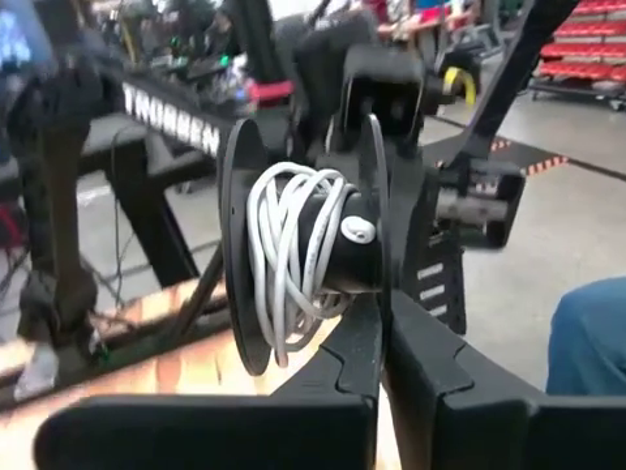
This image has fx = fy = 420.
<question>Out of the spot at pixel <578, 75> and the half-wound spool at <301, 255>, which one is the farther away?</question>
<answer>the spot at pixel <578, 75></answer>
<question>Distance of the spot at pixel <596, 119> relative to the spot at pixel <354, 219> in m? No need to be exact.</question>
<answer>~3.5 meters</answer>
<question>Is the spot at pixel <354, 219> less than 0.064 meters away from where the picture was taken? Yes or no?</question>
<answer>no</answer>
<question>how far between the half-wound spool at <301, 255> and the spot at pixel <459, 39>
I need it in m. No need to be exact.</question>
<answer>~4.9 meters</answer>
<question>Work out how far the spot at pixel <459, 39> is from the camera's viewpoint. I need it in m. No need to be exact.</question>
<answer>~4.3 meters</answer>
<question>The spot at pixel <596, 119> is less than 7 meters from camera, true? Yes or no?</question>
<answer>yes</answer>
<question>Checking: how far is the spot at pixel <258, 384> from my camera right now in m? No need to be exact.</question>
<answer>~0.5 meters</answer>
<question>Is it the case that the spot at pixel <364, 236> lies farther from the camera than the spot at pixel <592, 200>? Yes or no?</question>
<answer>no</answer>
